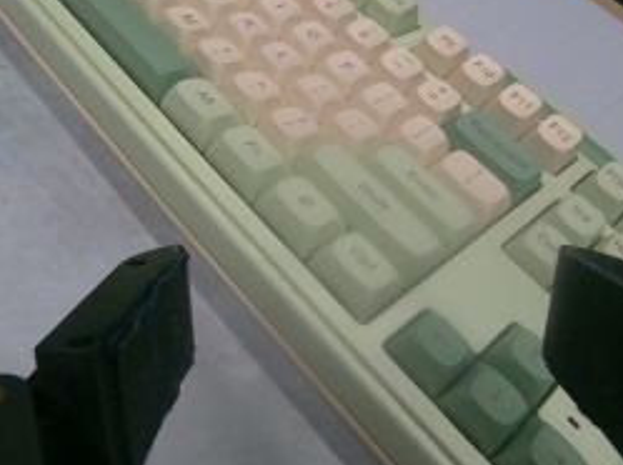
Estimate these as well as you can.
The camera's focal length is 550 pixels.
Operator: To centre the green space bar in the frame, would a right or left pan of the camera help?
a) left
b) right
Robot: a)
Operator: A vertical line sweeps across the photo from right to left. Which does it reach last, the Ctrl key at pixel (351, 268) or the green space bar?
a) the Ctrl key
b) the green space bar
Robot: b)
